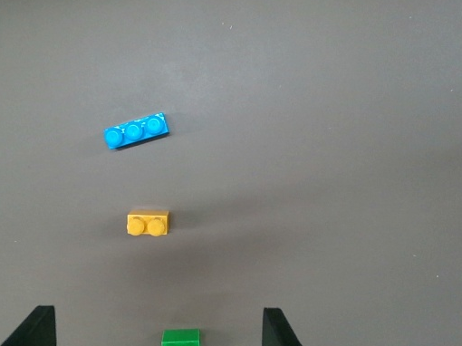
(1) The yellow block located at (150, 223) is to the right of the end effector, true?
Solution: No
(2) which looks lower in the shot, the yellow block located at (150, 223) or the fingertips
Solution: The fingertips
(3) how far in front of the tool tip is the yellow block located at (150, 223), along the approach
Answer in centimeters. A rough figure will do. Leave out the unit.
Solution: 38
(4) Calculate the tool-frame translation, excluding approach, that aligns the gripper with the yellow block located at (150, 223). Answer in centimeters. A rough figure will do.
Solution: left: 4 / down: 3
